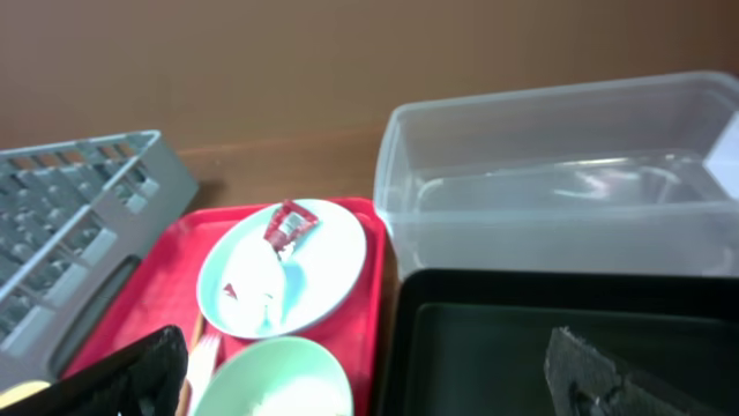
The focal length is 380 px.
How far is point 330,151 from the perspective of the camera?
583 mm

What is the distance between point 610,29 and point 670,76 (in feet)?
0.523

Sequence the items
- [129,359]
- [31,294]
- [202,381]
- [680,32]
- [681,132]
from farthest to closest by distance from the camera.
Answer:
[680,32] → [681,132] → [31,294] → [202,381] → [129,359]

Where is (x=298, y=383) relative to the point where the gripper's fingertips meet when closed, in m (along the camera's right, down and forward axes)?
(-0.053, 0.105, 0.202)

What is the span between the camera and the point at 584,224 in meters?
0.264

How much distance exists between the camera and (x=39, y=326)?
1.170ft

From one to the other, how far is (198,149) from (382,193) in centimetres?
49.1

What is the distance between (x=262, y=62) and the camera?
1.848 feet

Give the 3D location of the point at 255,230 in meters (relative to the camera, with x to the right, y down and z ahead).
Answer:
(-0.134, 0.029, 0.458)

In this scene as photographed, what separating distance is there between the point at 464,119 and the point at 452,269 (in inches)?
7.11

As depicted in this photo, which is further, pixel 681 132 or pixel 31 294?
pixel 681 132

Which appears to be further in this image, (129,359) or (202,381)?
(202,381)

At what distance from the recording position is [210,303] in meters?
0.390

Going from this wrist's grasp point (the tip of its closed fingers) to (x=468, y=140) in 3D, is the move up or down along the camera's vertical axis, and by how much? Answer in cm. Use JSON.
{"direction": "up", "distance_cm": 11.2}

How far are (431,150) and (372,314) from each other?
214 millimetres

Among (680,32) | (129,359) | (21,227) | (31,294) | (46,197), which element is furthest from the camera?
(46,197)

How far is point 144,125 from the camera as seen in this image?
66.8 cm

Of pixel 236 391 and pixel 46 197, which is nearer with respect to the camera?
pixel 236 391

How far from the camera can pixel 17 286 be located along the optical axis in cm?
34.3

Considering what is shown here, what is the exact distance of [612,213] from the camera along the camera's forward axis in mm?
255

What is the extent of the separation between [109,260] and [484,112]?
455 mm

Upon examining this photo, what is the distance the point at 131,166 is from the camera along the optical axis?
1.539 ft

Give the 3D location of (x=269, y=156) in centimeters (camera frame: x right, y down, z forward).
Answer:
(-15.6, -8.2, 61.0)

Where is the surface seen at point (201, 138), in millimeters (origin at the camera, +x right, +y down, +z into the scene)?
(-296, -124, 672)

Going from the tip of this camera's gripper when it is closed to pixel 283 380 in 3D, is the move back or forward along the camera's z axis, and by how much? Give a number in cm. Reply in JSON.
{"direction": "forward", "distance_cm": 20.4}

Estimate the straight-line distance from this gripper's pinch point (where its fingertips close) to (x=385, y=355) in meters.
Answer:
0.244

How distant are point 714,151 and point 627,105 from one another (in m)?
0.085
